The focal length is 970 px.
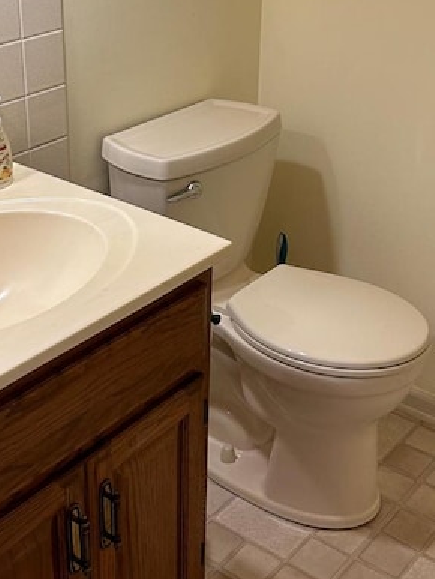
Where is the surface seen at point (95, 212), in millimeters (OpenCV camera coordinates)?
(-204, -130, 1628)

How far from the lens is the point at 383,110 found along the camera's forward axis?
7.61 feet

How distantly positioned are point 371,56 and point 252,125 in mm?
368

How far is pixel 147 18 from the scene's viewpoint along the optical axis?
2.07 metres

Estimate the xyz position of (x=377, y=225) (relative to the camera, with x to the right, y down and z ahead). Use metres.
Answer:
(0.40, -0.16, 2.45)

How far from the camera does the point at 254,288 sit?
2.17m

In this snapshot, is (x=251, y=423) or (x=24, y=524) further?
(x=251, y=423)

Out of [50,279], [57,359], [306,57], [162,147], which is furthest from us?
[306,57]

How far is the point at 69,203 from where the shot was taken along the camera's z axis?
1.65 metres

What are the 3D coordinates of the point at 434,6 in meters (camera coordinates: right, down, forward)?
(0.49, -0.64, 2.14)

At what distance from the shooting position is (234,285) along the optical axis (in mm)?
2286

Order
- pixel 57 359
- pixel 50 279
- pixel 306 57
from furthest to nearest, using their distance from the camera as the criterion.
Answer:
1. pixel 306 57
2. pixel 50 279
3. pixel 57 359

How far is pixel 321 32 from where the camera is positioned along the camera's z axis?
7.67 feet

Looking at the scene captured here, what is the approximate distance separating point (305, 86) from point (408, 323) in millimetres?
699

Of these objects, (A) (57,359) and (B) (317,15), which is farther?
(B) (317,15)

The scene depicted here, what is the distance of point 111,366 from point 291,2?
1.28 meters

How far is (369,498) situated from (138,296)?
3.41ft

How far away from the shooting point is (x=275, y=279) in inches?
87.0

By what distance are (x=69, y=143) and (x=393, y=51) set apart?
80cm

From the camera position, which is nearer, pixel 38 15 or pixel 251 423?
pixel 38 15

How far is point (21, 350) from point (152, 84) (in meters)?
1.03

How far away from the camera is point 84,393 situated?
1.40 metres

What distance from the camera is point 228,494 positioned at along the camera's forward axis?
2301mm
